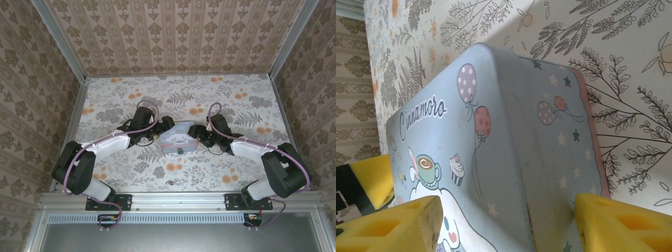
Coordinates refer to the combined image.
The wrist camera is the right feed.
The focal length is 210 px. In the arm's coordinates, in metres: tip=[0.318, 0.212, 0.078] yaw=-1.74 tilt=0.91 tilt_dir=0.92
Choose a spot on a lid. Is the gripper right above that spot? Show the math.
Lid: at (494, 132)
Spot straight below the gripper: (508, 204)
Offset right in the picture: about 0.007 m (as if seen from straight overhead; perspective puts the point's pixel left of the landing spot)
Offset up in the picture: about 0.035 m
Picture right, in the arm's axes = (cos(yaw), sin(yaw)) = (cos(-1.74), sin(-1.74)) = (-0.168, -0.986)
Picture up, in the arm's axes = (-sin(yaw), cos(yaw)) = (0.986, -0.168)
Move = offset right * picture right + offset up * picture up = 0.007 * (-0.168, -0.986) + 0.035 * (0.986, -0.168) = (0.033, -0.013) m
Goal = tip + move = (0.318, 0.212) + (0.033, -0.013) = (0.351, 0.199) m
Length of the move = sqrt(0.033^2 + (-0.013)^2) = 0.035 m
Lined up (within 0.02 m)? 0.035 >= 0.02, so no
